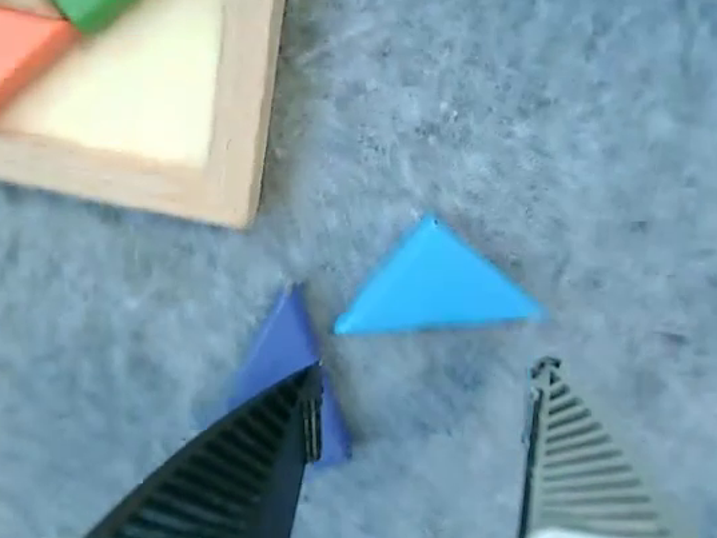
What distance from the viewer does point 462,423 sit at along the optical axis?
0.514ft

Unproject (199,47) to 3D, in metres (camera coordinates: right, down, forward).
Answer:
(-0.033, -0.046, 0.125)

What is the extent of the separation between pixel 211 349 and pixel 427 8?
0.10m

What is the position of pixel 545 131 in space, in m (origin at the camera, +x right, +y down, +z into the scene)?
(0.039, -0.029, 0.127)

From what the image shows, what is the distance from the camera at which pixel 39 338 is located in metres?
0.16

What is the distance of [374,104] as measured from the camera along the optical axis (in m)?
0.13

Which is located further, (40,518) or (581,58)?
(40,518)

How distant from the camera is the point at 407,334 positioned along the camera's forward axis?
14.8cm

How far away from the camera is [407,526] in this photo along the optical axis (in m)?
0.17

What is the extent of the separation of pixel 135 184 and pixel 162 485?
6.8cm

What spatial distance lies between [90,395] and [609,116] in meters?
0.15

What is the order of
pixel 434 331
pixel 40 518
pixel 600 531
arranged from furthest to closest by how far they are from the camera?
pixel 40 518 → pixel 434 331 → pixel 600 531

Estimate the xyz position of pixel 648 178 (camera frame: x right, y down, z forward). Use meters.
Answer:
(0.061, -0.019, 0.129)

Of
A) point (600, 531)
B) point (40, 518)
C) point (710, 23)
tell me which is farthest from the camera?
point (40, 518)

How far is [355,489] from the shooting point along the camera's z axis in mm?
169

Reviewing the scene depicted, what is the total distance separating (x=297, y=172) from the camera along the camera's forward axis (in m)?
0.14

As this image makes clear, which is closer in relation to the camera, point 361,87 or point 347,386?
point 361,87

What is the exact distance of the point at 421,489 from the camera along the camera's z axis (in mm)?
166

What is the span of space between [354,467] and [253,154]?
0.09 metres

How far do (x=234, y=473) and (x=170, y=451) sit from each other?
0.09 meters

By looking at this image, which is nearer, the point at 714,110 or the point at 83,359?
the point at 714,110

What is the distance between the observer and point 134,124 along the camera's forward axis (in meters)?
0.13

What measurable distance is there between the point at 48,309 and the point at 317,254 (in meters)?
0.07
